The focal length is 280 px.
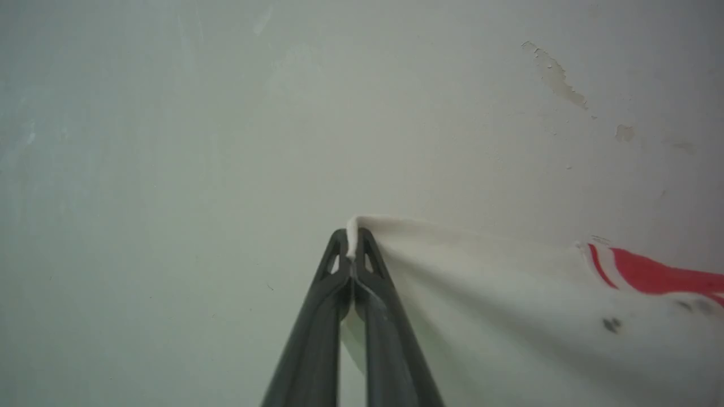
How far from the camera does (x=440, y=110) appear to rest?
0.34 metres

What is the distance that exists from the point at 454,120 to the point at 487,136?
0.142 ft

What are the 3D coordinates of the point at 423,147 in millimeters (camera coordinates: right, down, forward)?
(77, -60, 341)

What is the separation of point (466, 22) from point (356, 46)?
0.14m

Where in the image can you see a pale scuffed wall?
[227, 113]

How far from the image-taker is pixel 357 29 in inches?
13.92

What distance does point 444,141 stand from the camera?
339 mm

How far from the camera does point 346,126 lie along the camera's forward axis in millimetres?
346

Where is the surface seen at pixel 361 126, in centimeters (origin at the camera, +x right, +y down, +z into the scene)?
(0.1, -8.7, 34.5)

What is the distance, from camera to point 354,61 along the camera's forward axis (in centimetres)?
35.2

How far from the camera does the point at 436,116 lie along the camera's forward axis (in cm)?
34.2

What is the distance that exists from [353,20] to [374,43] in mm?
42

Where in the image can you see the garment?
[509,306]

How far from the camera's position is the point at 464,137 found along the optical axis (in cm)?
33.7

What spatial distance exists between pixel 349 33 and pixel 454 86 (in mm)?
149

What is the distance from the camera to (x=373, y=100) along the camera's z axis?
13.66 inches
